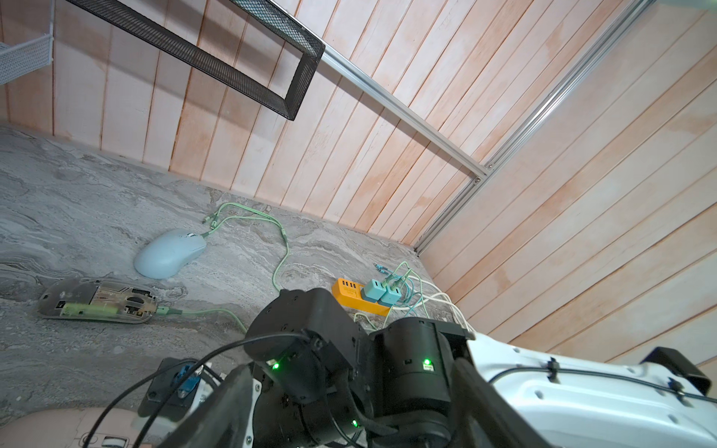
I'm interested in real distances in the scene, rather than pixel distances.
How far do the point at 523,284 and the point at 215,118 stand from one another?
92.3cm

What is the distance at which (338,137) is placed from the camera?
666 millimetres

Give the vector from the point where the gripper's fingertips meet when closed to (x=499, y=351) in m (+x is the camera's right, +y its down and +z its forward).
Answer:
(0.117, 0.041, 0.104)

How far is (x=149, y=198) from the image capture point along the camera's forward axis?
478 mm

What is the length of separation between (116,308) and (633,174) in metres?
1.06

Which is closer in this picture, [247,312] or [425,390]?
[425,390]

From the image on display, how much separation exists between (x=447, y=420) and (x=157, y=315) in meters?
0.39

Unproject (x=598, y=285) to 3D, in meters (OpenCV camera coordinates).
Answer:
(0.621, 0.134, 0.631)

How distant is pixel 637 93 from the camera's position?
637 millimetres

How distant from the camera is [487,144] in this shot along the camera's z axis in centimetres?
83.5

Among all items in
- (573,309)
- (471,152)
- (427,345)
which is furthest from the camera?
(471,152)

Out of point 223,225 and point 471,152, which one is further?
point 471,152

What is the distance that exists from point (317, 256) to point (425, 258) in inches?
22.79

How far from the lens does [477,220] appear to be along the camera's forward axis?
2.979 feet

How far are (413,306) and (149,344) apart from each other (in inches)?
21.77

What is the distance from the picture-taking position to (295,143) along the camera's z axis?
0.64 meters

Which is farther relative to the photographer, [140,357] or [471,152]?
[471,152]

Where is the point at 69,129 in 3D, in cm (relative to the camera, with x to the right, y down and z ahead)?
(-51.9, -17.2, 46.1)

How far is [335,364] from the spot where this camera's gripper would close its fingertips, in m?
0.07

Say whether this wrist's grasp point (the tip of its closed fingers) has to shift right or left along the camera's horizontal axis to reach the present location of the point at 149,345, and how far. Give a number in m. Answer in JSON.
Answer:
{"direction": "left", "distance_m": 0.261}

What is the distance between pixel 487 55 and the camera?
644mm

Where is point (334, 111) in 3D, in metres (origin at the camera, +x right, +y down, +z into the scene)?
(-0.045, -0.272, 0.621)

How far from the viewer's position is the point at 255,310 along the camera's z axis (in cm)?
43.8

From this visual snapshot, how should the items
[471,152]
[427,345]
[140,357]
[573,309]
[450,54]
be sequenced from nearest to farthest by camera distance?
[427,345], [140,357], [450,54], [573,309], [471,152]

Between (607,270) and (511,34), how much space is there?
60.2cm

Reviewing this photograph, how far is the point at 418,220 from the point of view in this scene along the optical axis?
98.4cm

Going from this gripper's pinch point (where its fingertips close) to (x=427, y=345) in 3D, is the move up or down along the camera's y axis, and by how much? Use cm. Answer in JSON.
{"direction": "down", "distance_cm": 3.1}
